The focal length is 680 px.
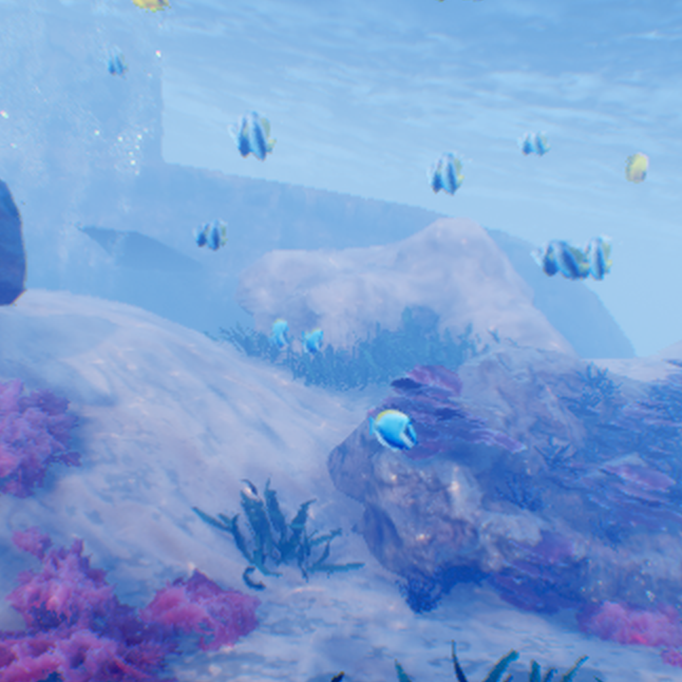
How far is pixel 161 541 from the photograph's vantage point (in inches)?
329

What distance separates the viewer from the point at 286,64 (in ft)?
107

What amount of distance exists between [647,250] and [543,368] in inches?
2807

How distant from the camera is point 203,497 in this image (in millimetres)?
9496

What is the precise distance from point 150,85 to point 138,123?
1987 millimetres

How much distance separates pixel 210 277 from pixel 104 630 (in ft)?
60.6

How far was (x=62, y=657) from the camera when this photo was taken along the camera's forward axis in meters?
5.31

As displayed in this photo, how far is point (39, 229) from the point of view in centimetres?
2337

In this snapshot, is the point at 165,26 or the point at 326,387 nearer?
the point at 326,387

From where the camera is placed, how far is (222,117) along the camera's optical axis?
48309 millimetres

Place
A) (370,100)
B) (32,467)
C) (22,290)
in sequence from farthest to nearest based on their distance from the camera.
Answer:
(370,100) → (22,290) → (32,467)

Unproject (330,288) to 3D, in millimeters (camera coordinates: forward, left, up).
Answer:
(17030, 284, 1245)

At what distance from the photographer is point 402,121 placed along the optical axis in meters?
39.3

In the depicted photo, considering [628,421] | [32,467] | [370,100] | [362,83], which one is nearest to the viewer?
[32,467]

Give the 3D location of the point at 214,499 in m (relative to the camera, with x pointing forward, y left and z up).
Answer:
(9.59, 1.85, -2.32)

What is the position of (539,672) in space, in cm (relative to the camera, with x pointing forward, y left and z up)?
(633, -192, -323)

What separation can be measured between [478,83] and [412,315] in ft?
54.3

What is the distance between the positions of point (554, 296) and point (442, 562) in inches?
730

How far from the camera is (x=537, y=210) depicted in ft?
207

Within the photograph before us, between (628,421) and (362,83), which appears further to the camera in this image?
(362,83)

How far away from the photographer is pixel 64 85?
85.6 ft

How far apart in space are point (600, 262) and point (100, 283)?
61.3ft

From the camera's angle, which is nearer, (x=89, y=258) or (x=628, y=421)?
(x=628, y=421)
